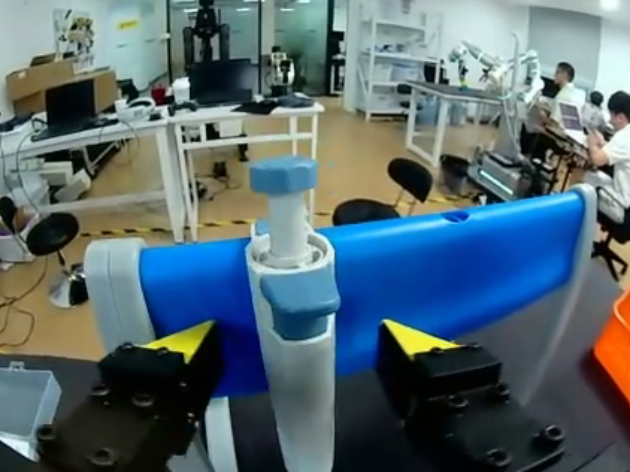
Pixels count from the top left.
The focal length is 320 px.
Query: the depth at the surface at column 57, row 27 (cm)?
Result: 213.3 cm
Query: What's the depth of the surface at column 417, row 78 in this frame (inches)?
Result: 166.7 in
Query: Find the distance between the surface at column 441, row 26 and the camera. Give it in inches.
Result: 150.5 in
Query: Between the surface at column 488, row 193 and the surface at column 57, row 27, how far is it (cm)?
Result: 489.9 cm
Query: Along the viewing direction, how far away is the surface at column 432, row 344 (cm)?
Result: 8.8 cm
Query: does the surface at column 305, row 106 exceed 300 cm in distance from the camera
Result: no
